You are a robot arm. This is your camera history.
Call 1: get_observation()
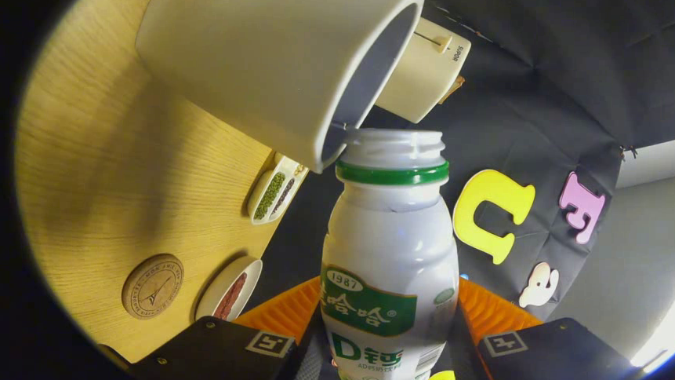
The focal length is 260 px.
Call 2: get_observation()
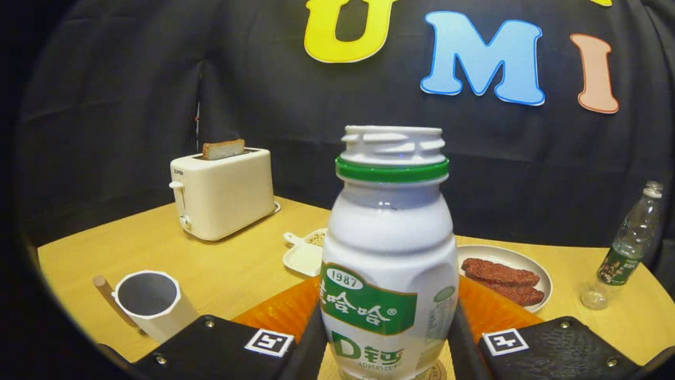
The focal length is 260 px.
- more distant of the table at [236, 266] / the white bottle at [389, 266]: the table
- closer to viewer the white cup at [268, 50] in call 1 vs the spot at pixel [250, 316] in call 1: the white cup at [268, 50] in call 1
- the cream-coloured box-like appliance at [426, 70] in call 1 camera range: 15.9 in
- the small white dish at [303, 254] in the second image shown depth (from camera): 16.2 in
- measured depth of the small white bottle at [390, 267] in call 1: 3.2 in
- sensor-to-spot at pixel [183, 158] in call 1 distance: 7.1 in
